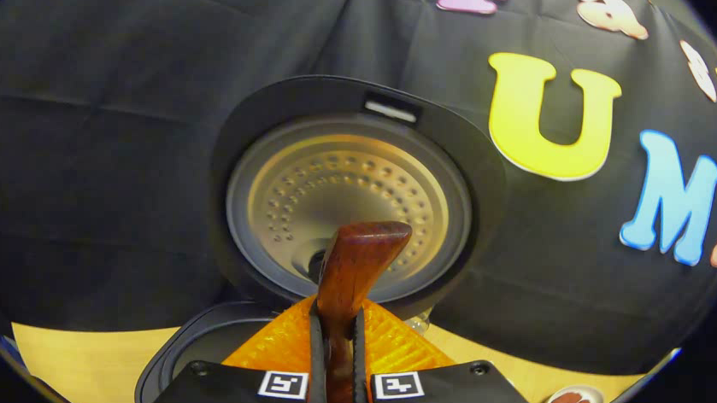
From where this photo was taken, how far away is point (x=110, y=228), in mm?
523 millimetres
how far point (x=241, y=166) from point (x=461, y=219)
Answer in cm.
18 centimetres
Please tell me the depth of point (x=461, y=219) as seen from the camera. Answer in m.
0.21 metres
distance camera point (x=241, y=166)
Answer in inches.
7 inches
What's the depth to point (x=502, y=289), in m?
0.57 metres
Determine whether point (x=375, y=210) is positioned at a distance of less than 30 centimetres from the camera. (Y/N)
Y
